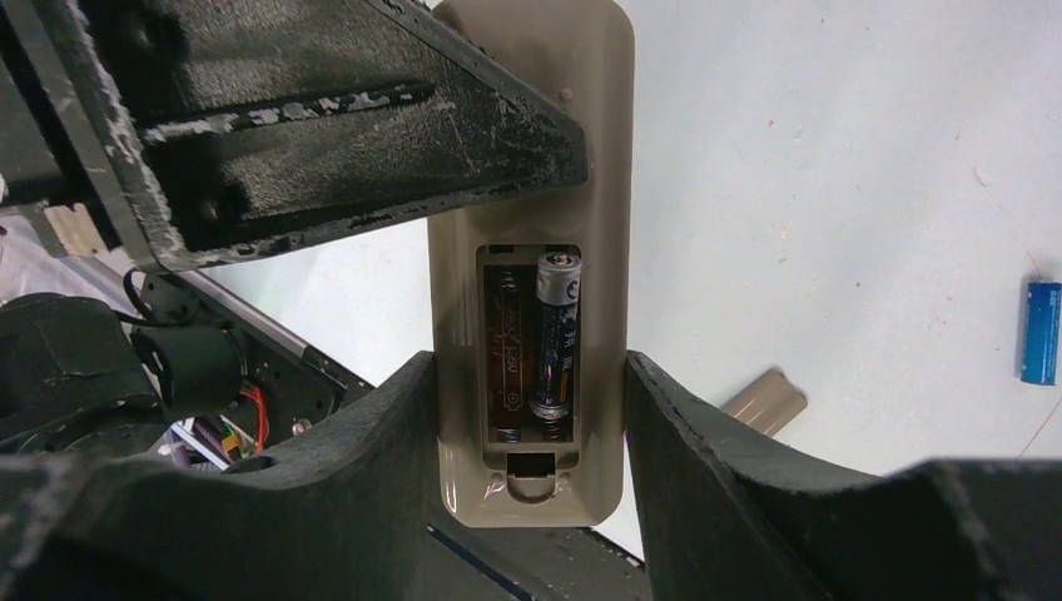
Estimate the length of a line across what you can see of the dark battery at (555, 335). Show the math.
Actual size ≈ 4.1 cm
Endpoints: (550, 423), (560, 253)
Size in the image = √((560 - 550)² + (423 - 253)²) = 170 px
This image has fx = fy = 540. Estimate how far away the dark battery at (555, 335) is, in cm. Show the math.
Depth = focal length · actual size / size in the image = 540 · 4.1 / 170 = 13.0 cm
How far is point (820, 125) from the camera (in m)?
0.253
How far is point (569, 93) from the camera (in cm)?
11.8
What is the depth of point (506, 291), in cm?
12.5
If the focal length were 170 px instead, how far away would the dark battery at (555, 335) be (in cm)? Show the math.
Depth = focal length · actual size / size in the image = 170 · 4.1 / 170 = 4.1 cm
